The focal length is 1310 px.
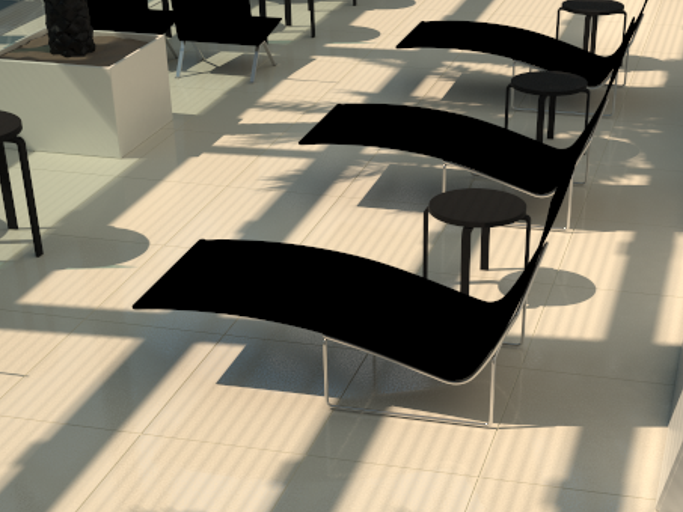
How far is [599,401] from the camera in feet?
21.4

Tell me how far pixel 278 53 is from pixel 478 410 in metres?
7.07

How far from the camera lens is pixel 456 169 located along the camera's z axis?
388 inches

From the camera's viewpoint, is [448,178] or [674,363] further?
[448,178]

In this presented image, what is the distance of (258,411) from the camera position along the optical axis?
6494 millimetres

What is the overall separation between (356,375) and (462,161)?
2350mm

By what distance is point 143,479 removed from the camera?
5.92 meters

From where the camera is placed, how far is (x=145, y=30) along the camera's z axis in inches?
481

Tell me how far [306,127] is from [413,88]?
1414 millimetres

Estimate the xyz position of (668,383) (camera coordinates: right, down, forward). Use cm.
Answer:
(168, 64, 669)

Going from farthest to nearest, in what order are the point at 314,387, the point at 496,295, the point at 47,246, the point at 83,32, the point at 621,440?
the point at 83,32, the point at 47,246, the point at 496,295, the point at 314,387, the point at 621,440

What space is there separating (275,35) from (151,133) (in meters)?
3.28

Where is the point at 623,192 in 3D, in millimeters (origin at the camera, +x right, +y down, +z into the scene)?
(1964, -438, 9364)

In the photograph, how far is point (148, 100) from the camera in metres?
10.6

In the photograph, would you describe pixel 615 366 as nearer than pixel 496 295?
Yes

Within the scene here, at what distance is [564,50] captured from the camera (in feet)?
38.0

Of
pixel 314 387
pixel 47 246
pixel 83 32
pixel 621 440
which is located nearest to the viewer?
pixel 621 440

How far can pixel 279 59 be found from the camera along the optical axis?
1274cm

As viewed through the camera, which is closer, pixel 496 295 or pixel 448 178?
pixel 496 295

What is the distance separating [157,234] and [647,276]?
10.2ft

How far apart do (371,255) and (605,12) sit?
15.7 ft

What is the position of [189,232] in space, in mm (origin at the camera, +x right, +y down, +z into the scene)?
(-971, -130, 8750)

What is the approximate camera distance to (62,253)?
27.7 ft
